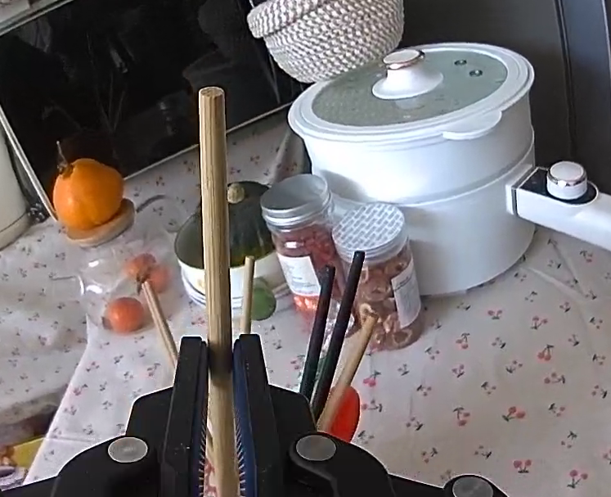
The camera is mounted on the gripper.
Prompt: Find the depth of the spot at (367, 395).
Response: About 16 inches.

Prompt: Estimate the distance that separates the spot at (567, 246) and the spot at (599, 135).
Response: About 7 inches.

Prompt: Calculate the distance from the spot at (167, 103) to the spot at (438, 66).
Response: About 13 inches.

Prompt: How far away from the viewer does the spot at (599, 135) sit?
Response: About 21 inches.

